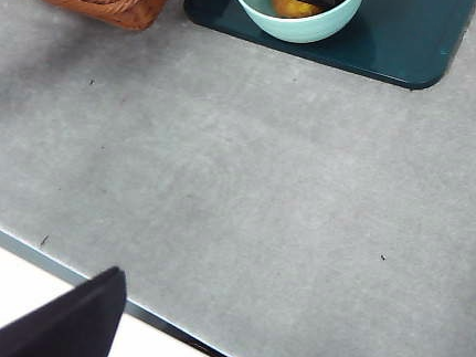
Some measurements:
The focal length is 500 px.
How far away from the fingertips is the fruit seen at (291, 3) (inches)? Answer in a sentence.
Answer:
The distance separating the fruit seen at (291, 3) from the fingertips is 14.0 inches.
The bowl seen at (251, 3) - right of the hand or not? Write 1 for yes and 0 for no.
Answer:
0
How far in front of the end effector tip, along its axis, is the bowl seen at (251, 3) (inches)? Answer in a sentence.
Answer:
The along-axis distance from the fingertips to the bowl seen at (251, 3) works out to 14.0 inches.
